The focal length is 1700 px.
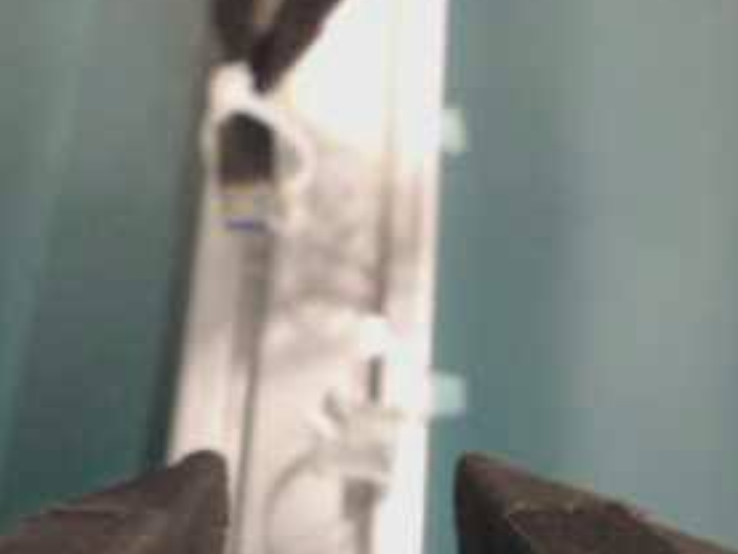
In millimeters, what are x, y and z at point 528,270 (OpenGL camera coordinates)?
(44, 2, -465)

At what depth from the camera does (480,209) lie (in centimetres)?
47.6

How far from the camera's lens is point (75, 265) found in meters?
0.456

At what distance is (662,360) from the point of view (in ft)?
1.474

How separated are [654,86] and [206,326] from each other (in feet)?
0.549

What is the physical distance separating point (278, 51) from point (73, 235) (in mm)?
98

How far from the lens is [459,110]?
1.634 feet

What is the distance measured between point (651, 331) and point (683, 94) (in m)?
0.088

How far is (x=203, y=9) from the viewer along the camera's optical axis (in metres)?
0.517

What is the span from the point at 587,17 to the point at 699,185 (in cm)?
7.1

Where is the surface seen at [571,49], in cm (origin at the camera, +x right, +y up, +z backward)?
(6.1, 6.8, -51.6)

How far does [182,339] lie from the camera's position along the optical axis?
0.443m

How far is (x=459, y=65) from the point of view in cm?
50.9

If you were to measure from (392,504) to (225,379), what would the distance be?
0.053 meters

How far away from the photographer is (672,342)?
1.487ft

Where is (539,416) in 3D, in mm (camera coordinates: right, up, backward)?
(44, -36, -436)

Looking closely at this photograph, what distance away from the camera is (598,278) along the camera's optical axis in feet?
1.524

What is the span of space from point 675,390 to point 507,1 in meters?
0.146
